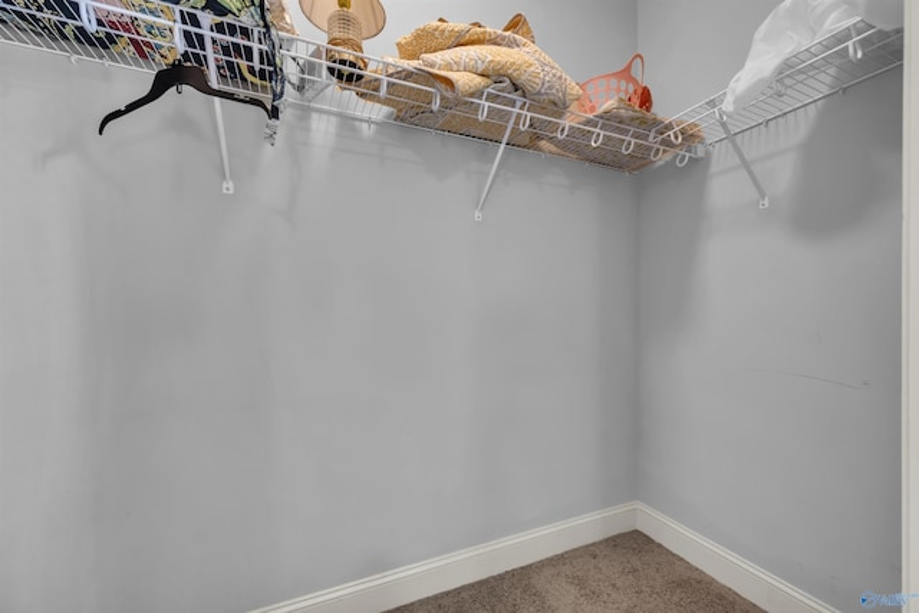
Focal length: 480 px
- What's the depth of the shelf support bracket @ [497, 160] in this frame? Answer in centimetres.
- Close to 126.3 centimetres.
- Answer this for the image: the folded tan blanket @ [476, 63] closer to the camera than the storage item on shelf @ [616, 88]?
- Yes.
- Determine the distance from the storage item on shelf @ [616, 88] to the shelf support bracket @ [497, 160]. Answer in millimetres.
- About 433 millimetres.
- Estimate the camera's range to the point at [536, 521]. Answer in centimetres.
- Its depth is about 142.3 centimetres.
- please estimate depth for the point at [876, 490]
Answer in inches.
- About 40.4 inches from the camera.
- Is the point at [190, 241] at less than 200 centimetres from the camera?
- Yes.
